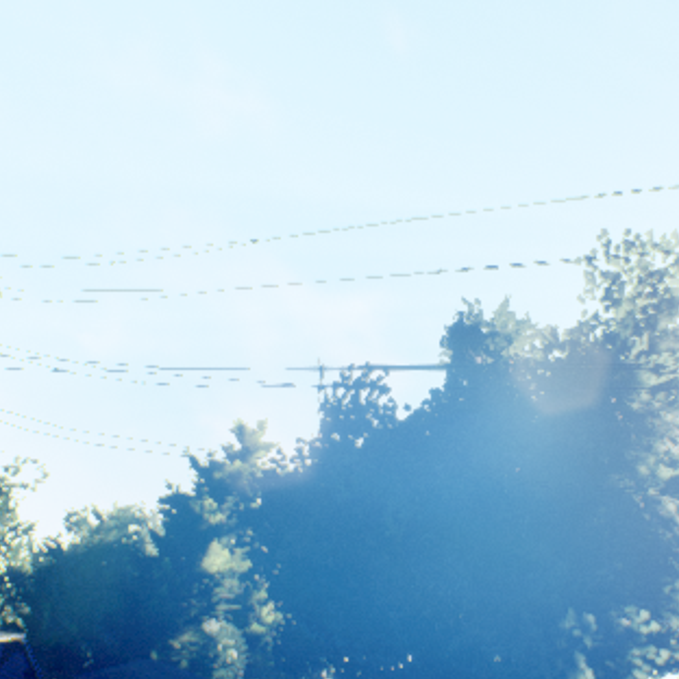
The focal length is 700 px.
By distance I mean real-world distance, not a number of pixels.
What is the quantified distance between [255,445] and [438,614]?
24.7 m

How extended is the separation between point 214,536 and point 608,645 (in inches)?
1057

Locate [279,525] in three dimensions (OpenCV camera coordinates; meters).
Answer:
(-2.83, 9.95, 36.06)

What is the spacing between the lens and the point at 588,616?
74.6 ft

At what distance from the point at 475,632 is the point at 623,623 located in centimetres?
738

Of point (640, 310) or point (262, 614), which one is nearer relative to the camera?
point (640, 310)

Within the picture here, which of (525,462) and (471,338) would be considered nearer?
(525,462)

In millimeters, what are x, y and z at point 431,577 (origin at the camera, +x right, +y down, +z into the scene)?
(4503, 11437, 31529)

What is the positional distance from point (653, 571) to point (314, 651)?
21.0 metres

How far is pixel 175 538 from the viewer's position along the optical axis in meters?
46.7

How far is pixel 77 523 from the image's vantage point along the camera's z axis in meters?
69.0

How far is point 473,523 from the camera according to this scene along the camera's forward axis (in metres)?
26.7

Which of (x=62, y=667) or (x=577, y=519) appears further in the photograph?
(x=62, y=667)

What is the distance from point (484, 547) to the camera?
26403mm

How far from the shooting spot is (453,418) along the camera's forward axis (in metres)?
38.9

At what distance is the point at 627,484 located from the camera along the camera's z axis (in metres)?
28.2

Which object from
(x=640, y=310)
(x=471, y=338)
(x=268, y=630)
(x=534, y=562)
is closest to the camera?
(x=534, y=562)

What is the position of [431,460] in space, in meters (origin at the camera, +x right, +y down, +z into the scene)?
(3.92, 5.13, 27.67)

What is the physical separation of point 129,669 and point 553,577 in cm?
2022

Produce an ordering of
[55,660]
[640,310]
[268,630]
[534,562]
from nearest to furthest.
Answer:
[534,562]
[640,310]
[55,660]
[268,630]

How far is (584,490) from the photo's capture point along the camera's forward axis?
2679cm

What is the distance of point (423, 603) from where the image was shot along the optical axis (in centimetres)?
3193

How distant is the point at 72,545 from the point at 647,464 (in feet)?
188
